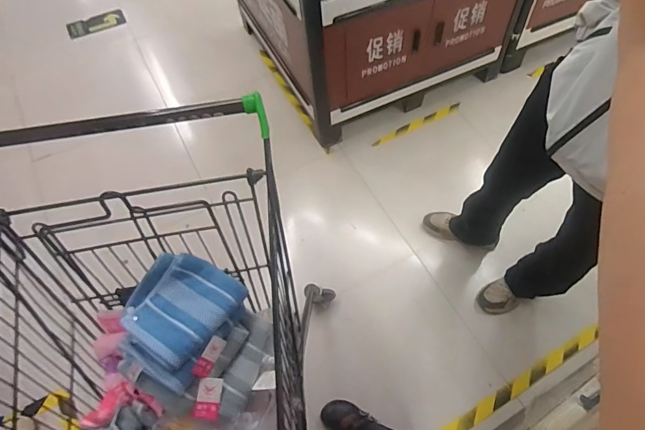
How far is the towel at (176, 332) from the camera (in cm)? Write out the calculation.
Opposite edges: (224, 270), (147, 375)
Physical span ≈ 23.9 cm
Apparent span = √((224 - 147)² + (375 - 270)²) = 130 px
Focal length ≈ 420 px
Distance = focal length · physical span / apparent span = 420 · 23.9 / 130 = 77.2 cm
